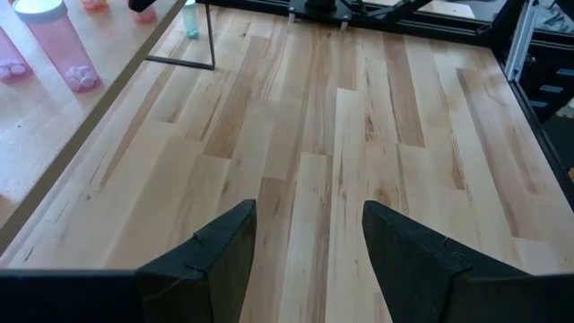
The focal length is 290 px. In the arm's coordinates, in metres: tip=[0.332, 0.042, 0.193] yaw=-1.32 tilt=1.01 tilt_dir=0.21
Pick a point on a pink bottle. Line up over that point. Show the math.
Pink bottle: at (52, 31)
Where the gripper would land: (283, 319)
Offset right in the picture: about -0.165 m
Offset up in the picture: about 0.129 m
Picture right, in the arm's axes = (cos(yaw), sin(yaw)) = (cos(-1.32), sin(-1.32)) = (0.248, -0.969)
Picture up, in the arm's axes = (-sin(yaw), cos(yaw)) = (0.969, 0.248)
Move = offset right * picture right + offset up * picture up = -0.165 * (0.248, -0.969) + 0.129 * (0.969, 0.248) = (0.084, 0.192) m
Goal = tip + move = (0.332, 0.042) + (0.084, 0.192) = (0.416, 0.234) m
Distance to move = sqrt(0.084^2 + 0.192^2) = 0.210 m
Lined up before the move (within 0.02 m)? 0.210 >= 0.02, so no
